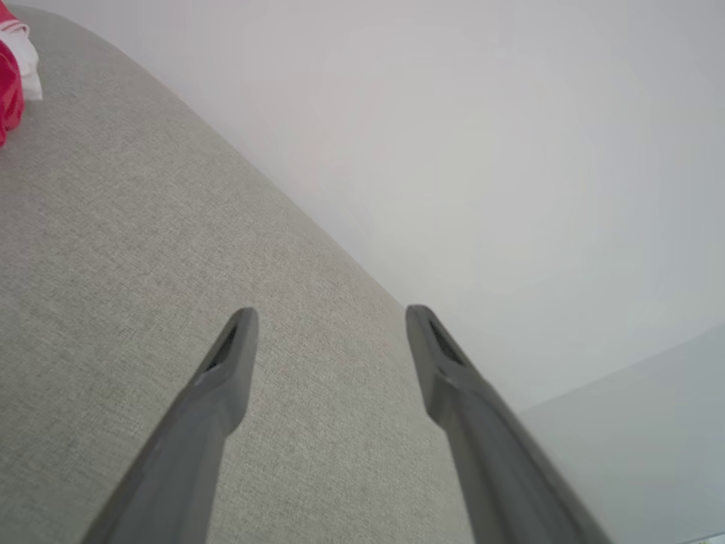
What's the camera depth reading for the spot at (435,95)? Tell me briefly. Looks like 0.527 m.
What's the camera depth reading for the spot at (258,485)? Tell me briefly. Looks like 0.193 m.
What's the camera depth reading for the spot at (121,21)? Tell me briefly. Looks like 0.477 m.
